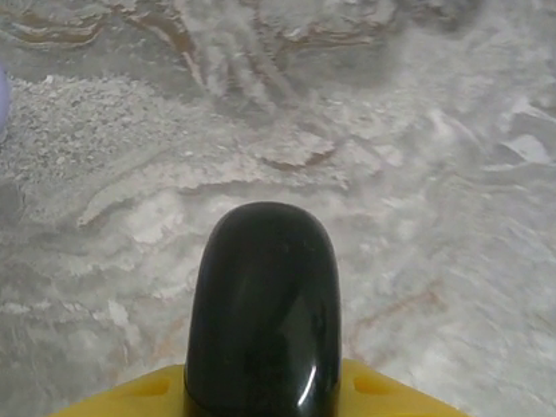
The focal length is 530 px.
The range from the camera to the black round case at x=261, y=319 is 7cm.
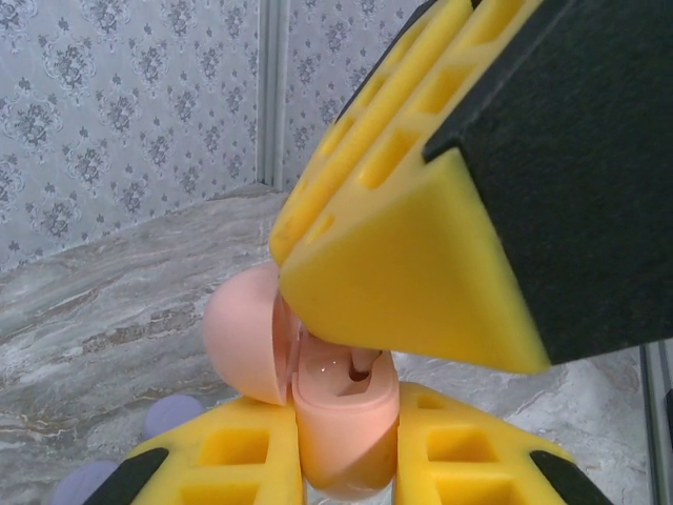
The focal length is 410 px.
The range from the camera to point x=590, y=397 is 44cm.
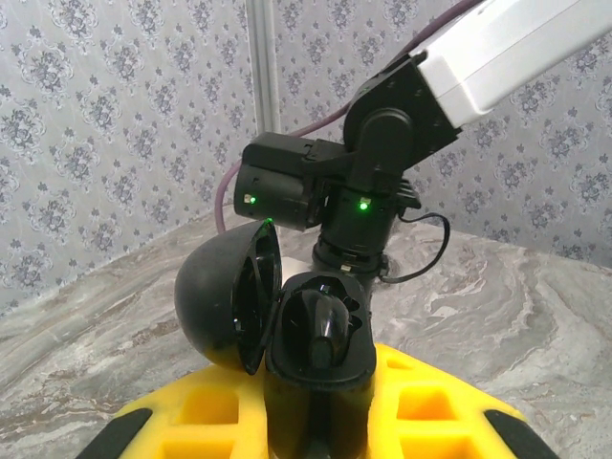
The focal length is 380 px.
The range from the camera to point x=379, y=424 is 6cm.
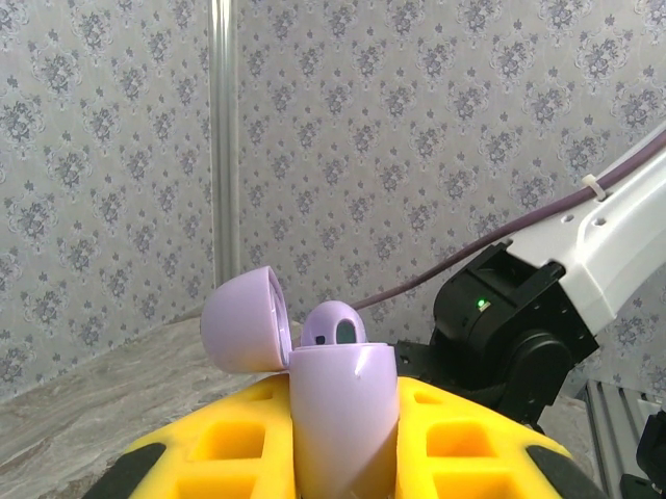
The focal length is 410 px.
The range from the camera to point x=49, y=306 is 60cm.
